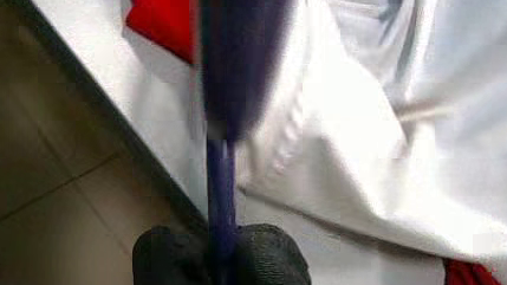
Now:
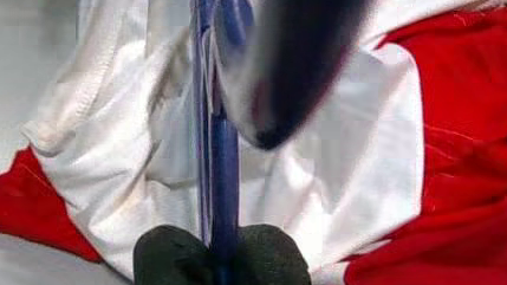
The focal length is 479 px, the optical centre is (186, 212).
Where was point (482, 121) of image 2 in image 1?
out of view
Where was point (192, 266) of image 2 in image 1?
on the gripper
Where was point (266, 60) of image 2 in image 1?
on the gripper
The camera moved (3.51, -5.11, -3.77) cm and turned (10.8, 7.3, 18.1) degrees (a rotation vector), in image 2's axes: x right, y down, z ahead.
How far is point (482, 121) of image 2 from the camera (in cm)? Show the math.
In image 1: out of view, so can't triangulate
Estimated depth: about 25.7 cm
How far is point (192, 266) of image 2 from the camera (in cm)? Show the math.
In image 1: it moves with the camera, so can't triangulate
Estimated depth: about 8.0 cm
